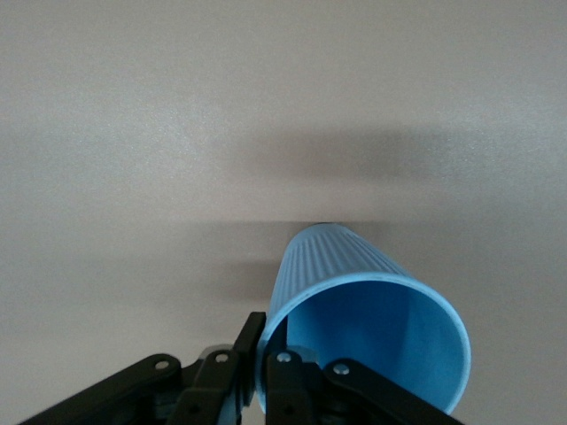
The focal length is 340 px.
Input: Need the closer of point (442, 367) and point (293, 33) to the camera.
(A) point (442, 367) (B) point (293, 33)
Output: (A) point (442, 367)
Input: Going by depth from the camera, is point (489, 131) the nearer one relative to point (255, 410)?
(A) Yes (B) No
Output: (A) Yes
Input: distance from camera to point (353, 99)?
(A) 50.8 centimetres (B) 32.1 centimetres (C) 80.5 centimetres (D) 20.2 centimetres
Output: (D) 20.2 centimetres
Input: What's the depth to point (139, 144)?
(A) 20.5 centimetres (B) 14.3 centimetres (C) 10.0 centimetres (D) 29.4 centimetres
Output: (A) 20.5 centimetres
Input: what is distance of point (398, 256) to the camera
(A) 22.2 centimetres (B) 45.6 centimetres
Output: (A) 22.2 centimetres
